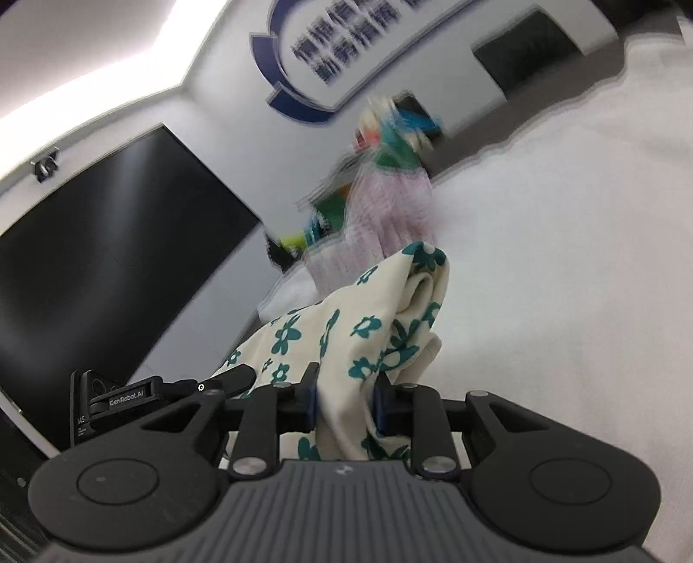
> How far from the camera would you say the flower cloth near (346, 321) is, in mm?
Maybe 118mm.
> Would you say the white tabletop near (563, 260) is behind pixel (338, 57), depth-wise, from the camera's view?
no
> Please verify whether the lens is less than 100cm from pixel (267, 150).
no
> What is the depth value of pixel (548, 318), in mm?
Close to 199mm.
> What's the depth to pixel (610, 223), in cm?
Looks like 19.7cm.
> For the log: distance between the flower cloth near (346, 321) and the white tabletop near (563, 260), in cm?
They're about 20.8cm apart.
